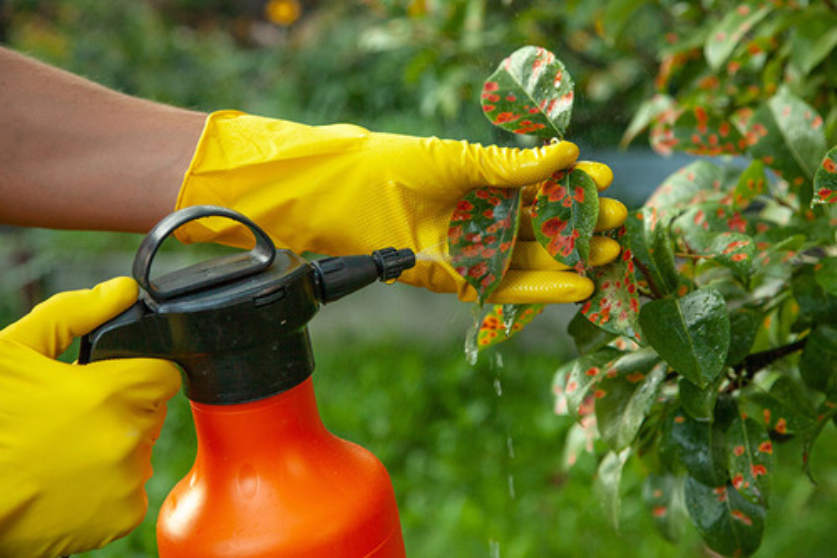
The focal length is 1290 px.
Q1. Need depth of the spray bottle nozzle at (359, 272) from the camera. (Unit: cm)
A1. about 74.4 cm

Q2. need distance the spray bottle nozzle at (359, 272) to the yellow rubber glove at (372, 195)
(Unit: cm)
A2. about 13.9 cm

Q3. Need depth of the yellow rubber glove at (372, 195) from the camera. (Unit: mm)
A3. about 872 mm

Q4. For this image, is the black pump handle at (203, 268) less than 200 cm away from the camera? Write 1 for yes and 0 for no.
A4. 1

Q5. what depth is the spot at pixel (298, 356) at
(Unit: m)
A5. about 0.731 m

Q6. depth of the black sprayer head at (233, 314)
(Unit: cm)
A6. about 69.3 cm

